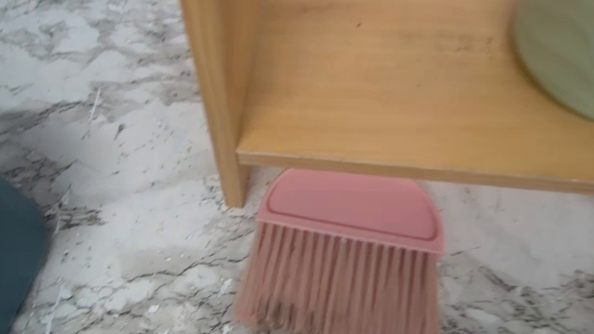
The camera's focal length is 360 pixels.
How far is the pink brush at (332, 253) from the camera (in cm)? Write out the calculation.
Physical span ≈ 11.4 cm
Endpoints: (255, 238), (436, 275)
Span in pixels = √((436 − 255)² + (275 − 238)²) = 185 px
Depth = focal length × physical span / span in pixels = 360 × 11.4 / 185 = 22.2 cm
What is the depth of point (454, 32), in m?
0.202
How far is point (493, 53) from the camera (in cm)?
19.5
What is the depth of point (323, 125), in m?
0.187
